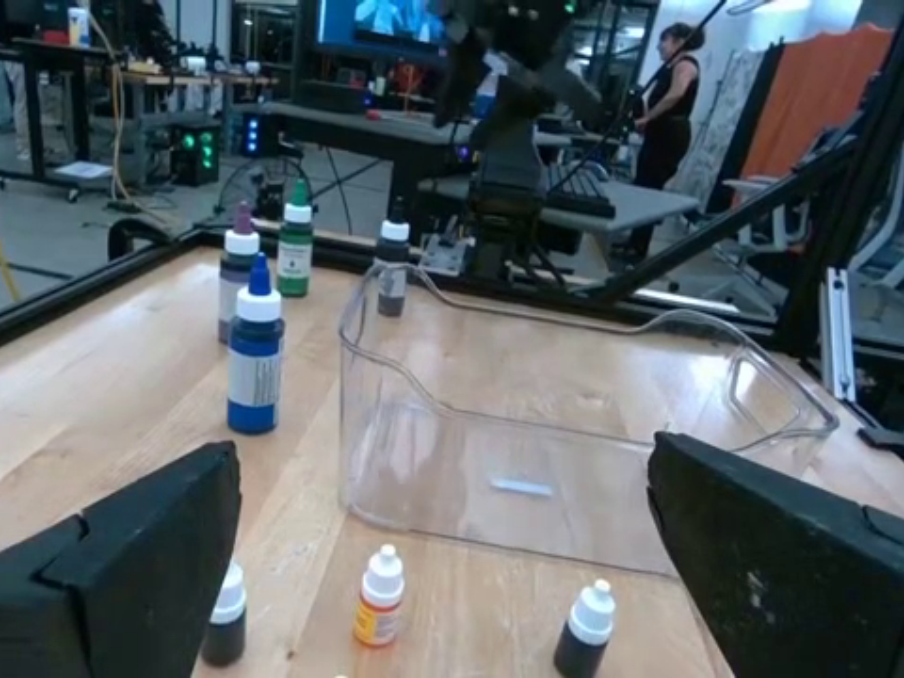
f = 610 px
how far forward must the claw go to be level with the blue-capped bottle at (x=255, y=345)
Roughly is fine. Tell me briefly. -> Estimated 254 millimetres.
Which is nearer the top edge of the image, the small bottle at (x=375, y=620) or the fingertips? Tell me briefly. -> The fingertips are closer to the top edge than the small bottle at (x=375, y=620).
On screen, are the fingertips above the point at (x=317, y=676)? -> Yes.
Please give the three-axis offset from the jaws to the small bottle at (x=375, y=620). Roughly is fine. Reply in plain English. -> About 14 millimetres to the left, 145 millimetres down and 108 millimetres forward.
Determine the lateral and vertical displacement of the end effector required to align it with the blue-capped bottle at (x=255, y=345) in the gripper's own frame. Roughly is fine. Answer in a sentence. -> The sideways and vertical offset from the gripper's axis to the blue-capped bottle at (x=255, y=345) is 90 millimetres to the left and 73 millimetres down.
